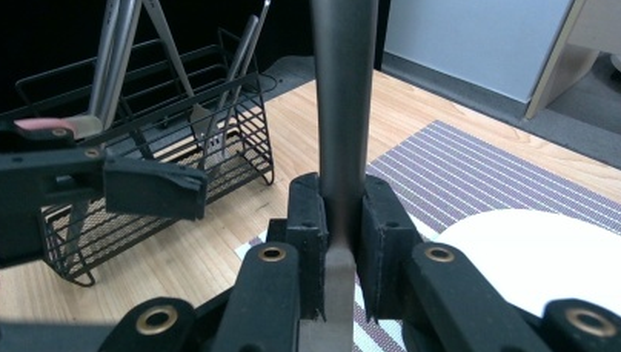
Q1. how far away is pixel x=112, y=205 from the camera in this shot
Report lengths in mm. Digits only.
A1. 138

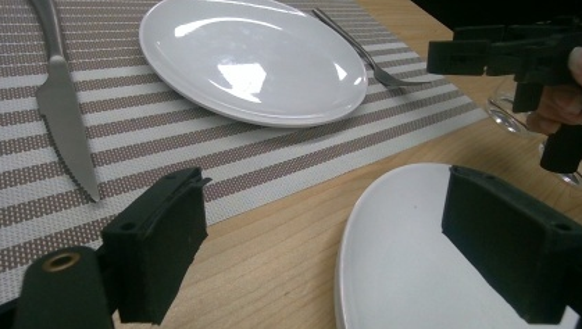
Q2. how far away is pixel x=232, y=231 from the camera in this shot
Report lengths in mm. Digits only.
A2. 171

